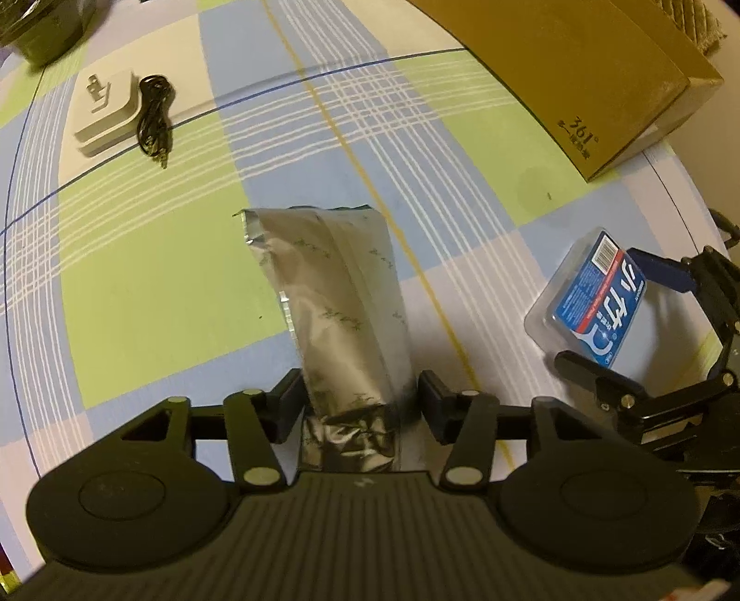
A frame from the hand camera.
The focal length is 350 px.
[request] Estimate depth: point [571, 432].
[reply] Roughly 0.075m.
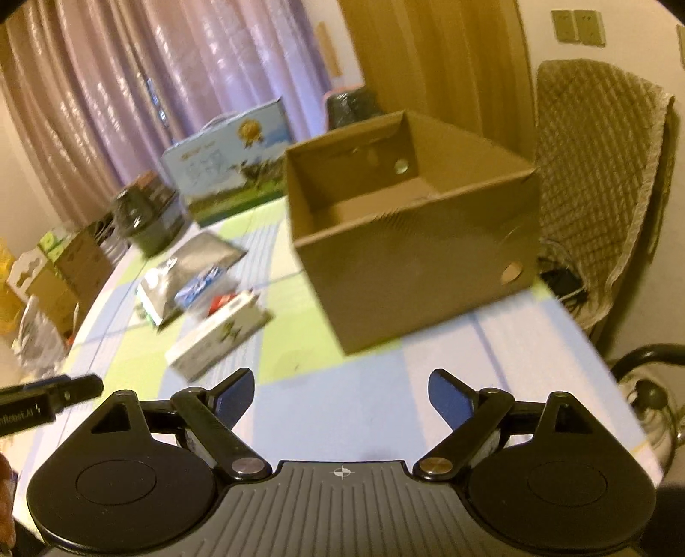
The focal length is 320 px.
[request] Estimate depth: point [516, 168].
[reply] Roughly 0.241m.
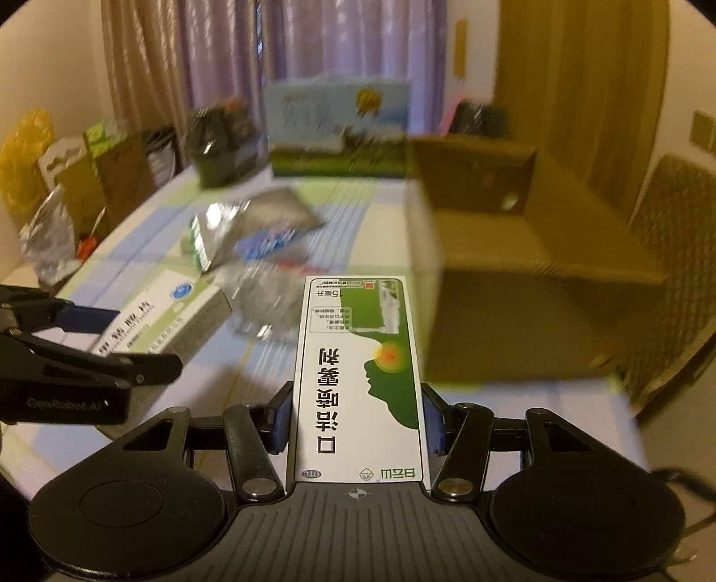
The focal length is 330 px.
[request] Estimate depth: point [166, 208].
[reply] Roughly 0.584m.
